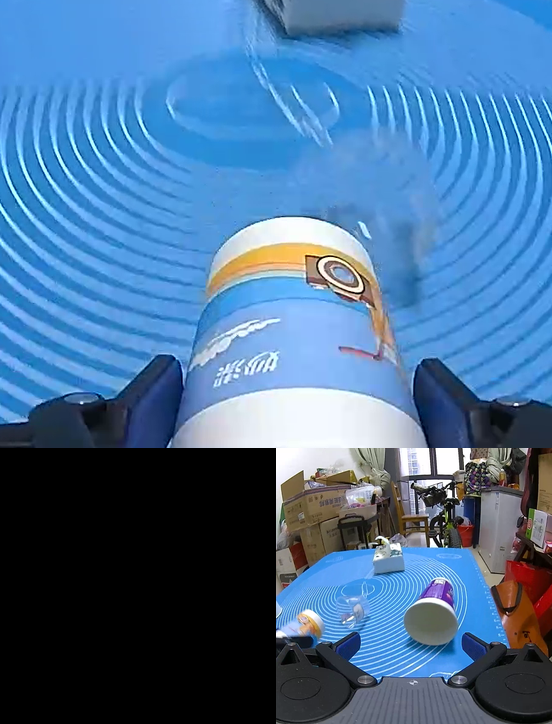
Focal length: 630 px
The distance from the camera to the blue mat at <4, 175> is 31.2 cm.
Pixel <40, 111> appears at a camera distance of 35.4 cm.
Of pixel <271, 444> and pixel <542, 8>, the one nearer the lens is pixel <271, 444>.
